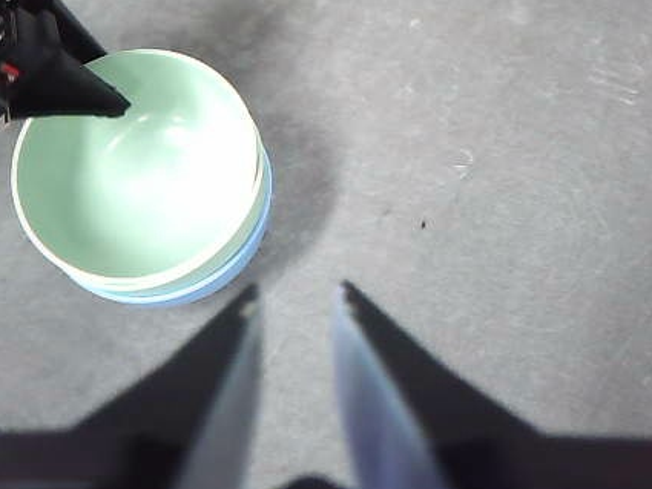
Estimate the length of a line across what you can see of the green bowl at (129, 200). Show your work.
Physical size: about 13.4 cm
Opposite edges: (46, 257), (231, 86)
Size in pixels = sqrt((231 - 46)^2 + (257 - 86)^2) = 252 px
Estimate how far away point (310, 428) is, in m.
0.381
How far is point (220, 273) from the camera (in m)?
0.378
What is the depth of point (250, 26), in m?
0.538
